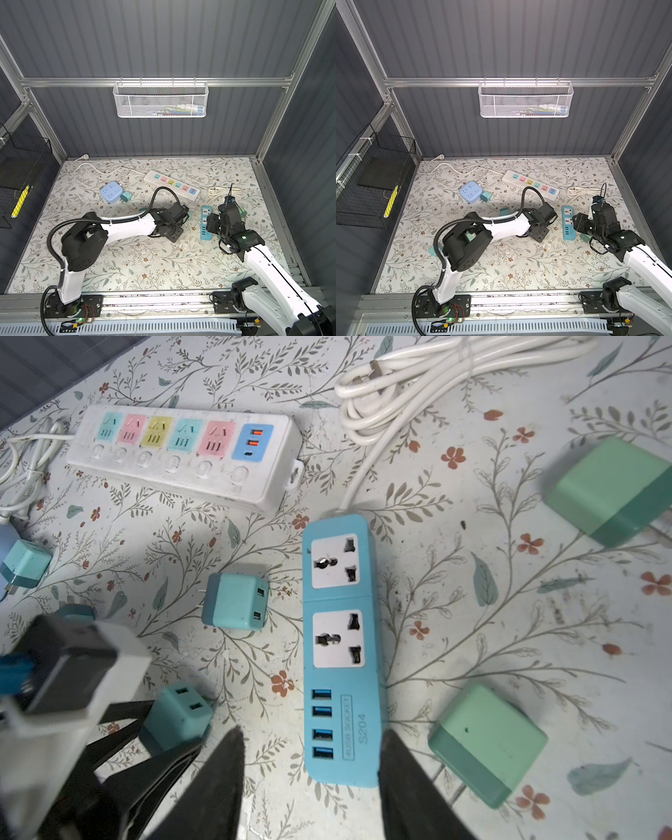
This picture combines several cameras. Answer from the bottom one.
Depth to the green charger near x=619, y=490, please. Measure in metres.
Looks like 0.170 metres.
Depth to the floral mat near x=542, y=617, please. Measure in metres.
Looks like 0.191 metres.
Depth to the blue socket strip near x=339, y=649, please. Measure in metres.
Looks like 0.191 metres.
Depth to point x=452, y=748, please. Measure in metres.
Looks like 0.166 metres.
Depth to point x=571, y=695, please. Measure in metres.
Looks like 0.180 metres.
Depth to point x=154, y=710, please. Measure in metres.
Looks like 0.218 metres.
